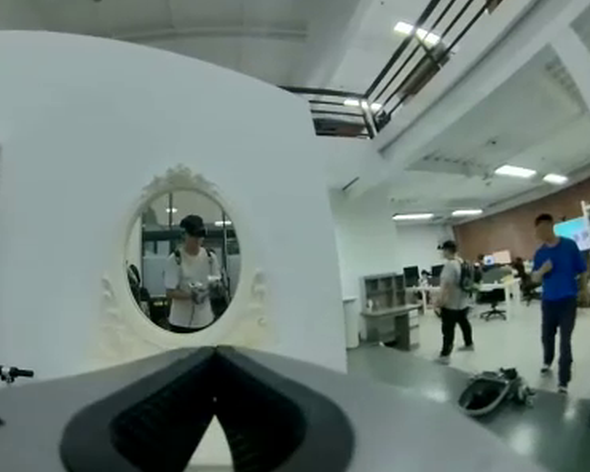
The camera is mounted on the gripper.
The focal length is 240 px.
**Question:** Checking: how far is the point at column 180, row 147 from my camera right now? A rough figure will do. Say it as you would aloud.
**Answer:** Thirty-four inches.

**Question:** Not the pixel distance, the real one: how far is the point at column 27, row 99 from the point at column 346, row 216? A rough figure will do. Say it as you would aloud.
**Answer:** One hundred seventy-six inches.

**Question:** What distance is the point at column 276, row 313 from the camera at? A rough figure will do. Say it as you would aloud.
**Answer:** Thirty-four inches.

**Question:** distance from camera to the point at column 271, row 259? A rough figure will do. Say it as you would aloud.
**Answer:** Thirty-six inches.

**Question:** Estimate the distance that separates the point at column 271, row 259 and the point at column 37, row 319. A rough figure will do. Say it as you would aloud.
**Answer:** Thirty-eight inches.

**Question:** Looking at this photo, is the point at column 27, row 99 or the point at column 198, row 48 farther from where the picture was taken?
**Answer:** The point at column 198, row 48.

